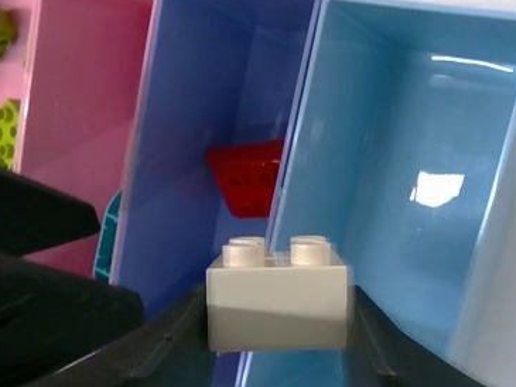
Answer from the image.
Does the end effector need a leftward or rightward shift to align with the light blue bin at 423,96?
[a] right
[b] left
[a]
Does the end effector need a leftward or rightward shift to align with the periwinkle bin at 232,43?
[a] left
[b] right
[a]
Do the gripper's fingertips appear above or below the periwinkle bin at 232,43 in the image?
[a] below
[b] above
[a]
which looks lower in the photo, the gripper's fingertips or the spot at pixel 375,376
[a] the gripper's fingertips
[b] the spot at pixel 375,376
[b]
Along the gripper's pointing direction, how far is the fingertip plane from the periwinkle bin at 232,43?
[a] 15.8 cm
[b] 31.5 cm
[a]
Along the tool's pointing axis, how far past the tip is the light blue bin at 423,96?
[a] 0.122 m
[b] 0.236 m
[a]
